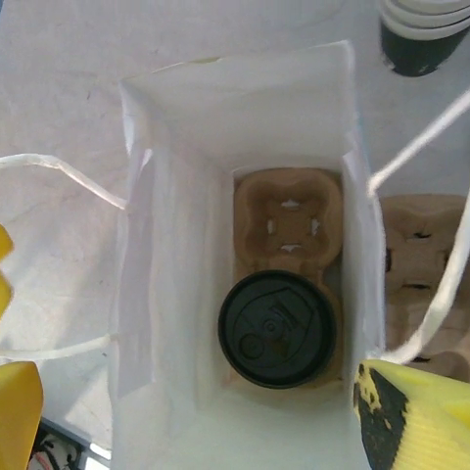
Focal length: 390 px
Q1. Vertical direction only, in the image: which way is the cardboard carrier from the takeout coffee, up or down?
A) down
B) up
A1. B) up

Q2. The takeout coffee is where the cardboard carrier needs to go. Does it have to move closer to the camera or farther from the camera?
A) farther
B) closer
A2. B) closer

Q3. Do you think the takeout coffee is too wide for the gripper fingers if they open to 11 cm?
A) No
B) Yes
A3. A) No

